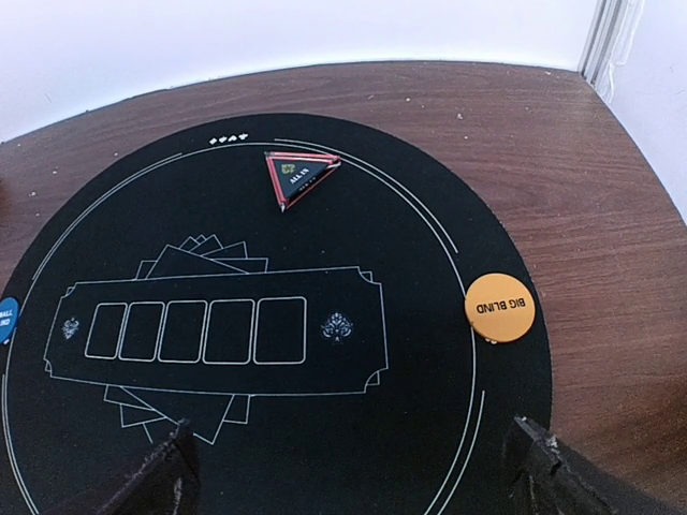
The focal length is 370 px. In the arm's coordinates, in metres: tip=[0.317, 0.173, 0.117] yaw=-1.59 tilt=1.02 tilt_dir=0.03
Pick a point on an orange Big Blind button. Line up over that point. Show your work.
Orange Big Blind button: pixel (499, 303)
Where the gripper would land: (370, 462)
Error right in the image ≈ 0.087 m
Error up in the image ≈ 0.093 m
Image right, in the arm's axes = (cos(yaw), sin(yaw)) = (cos(-1.59), sin(-1.59)) = (-0.019, -1.000)
Image up, in the arm's axes = (-sin(yaw), cos(yaw)) = (1.000, -0.019)
Move = error right × image right + error up × image up = 0.087 × (-0.019, -1.000) + 0.093 × (1.000, -0.019) = (0.091, -0.089) m
Target = tip + move = (0.317, 0.173) + (0.091, -0.089) = (0.408, 0.084) m
Length of the move = √(0.091² + (-0.089)²) = 0.127 m
Already lined up (within 0.02 m)? 0.127 ≥ 0.02, so no
